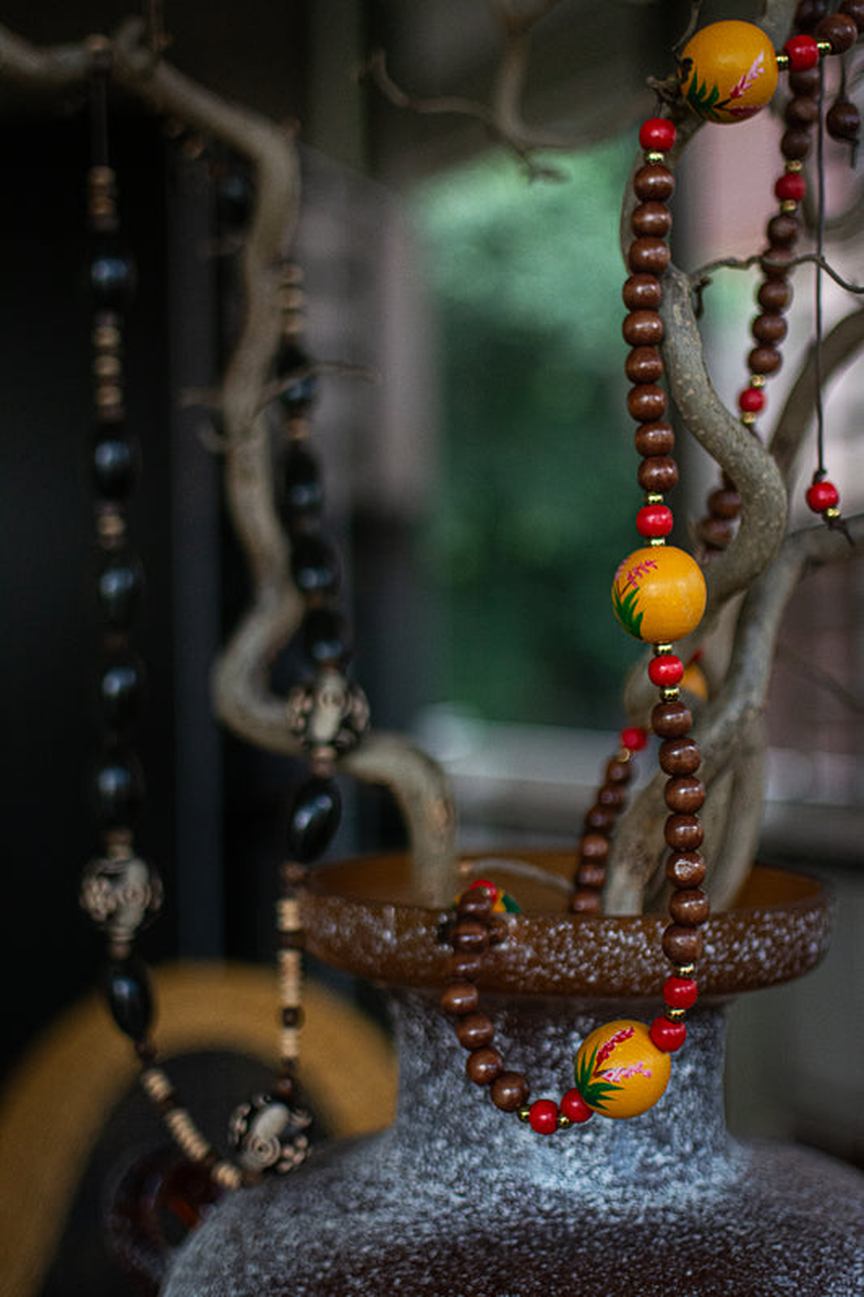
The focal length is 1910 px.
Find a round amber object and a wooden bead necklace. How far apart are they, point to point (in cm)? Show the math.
Round amber object: pixel (621, 1069), depth ~ 40.3 cm
Wooden bead necklace: pixel (660, 600), depth ~ 39.5 cm
Difference in the image plane ~ 9.9 cm
Depth difference = 40.3 - 39.5 = 0.8 cm
Total distance = sqrt(difference in the image plane**2 + depth difference**2) = sqrt(9.9**2 + 0.8**2) = 9.9 cm
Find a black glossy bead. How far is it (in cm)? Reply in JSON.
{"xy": [313, 819], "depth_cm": 50.2}
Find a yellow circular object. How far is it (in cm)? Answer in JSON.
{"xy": [728, 72], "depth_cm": 39.7}
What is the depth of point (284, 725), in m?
0.52
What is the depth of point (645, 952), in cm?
41.5
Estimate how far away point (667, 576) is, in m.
0.40
